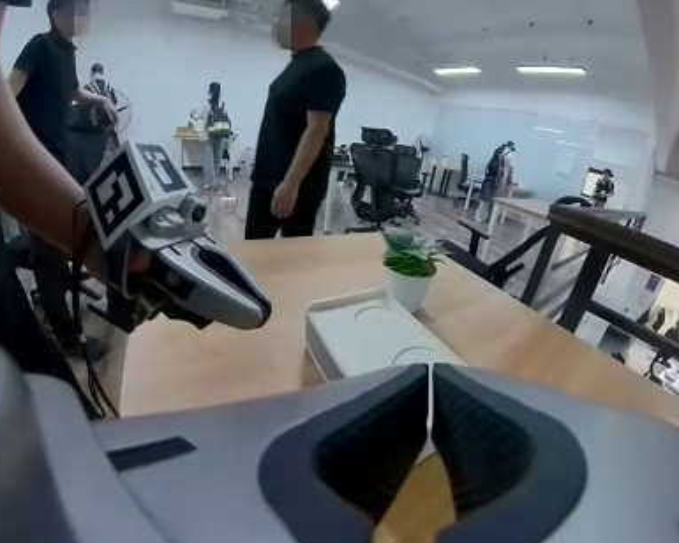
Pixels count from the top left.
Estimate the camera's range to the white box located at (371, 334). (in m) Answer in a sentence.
I'd say 0.38 m.

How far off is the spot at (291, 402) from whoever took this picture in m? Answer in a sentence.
The depth is 0.08 m.

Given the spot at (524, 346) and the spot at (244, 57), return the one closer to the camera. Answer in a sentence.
The spot at (524, 346) is the nearer one.

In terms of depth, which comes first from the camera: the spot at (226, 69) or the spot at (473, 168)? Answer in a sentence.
I'd say the spot at (226, 69).

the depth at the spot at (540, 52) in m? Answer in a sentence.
The spot at (540, 52) sits about 3.02 m away.

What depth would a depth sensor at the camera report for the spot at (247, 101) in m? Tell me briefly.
Approximately 4.49 m.

